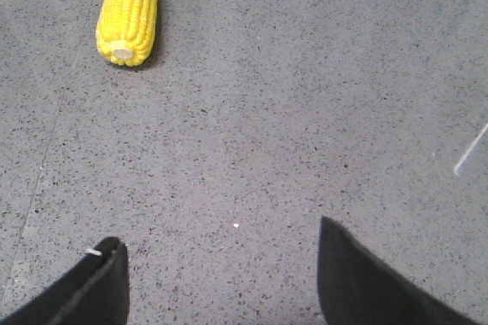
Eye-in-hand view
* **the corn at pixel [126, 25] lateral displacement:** left 8.4 cm
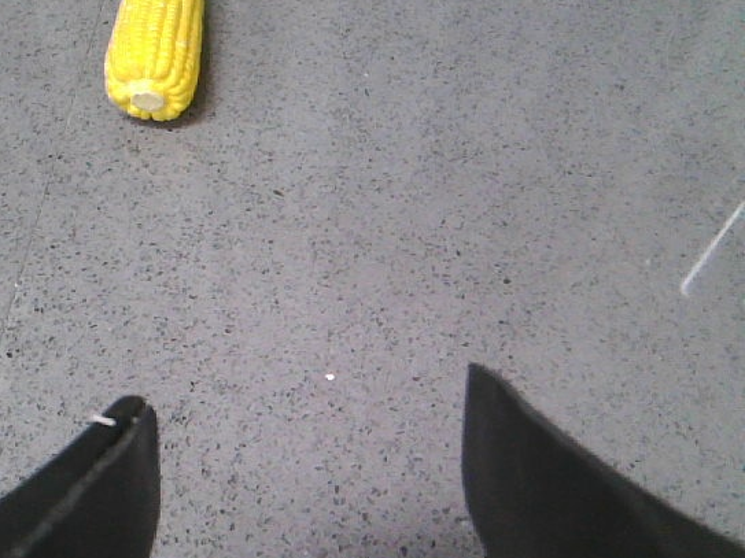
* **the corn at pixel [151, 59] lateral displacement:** left 8.6 cm
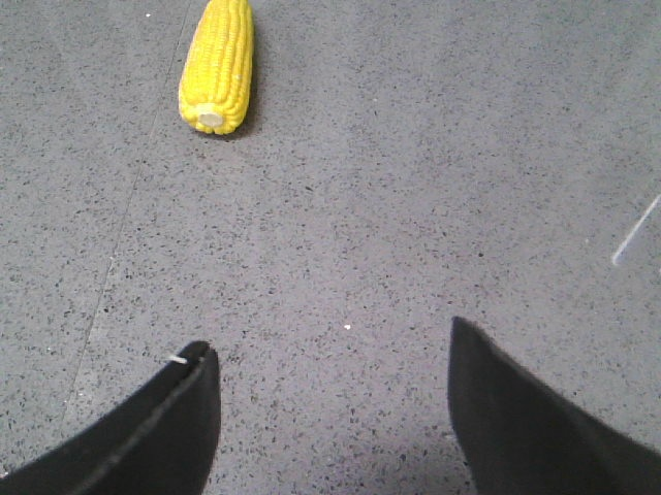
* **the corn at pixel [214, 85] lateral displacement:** left 8.7 cm
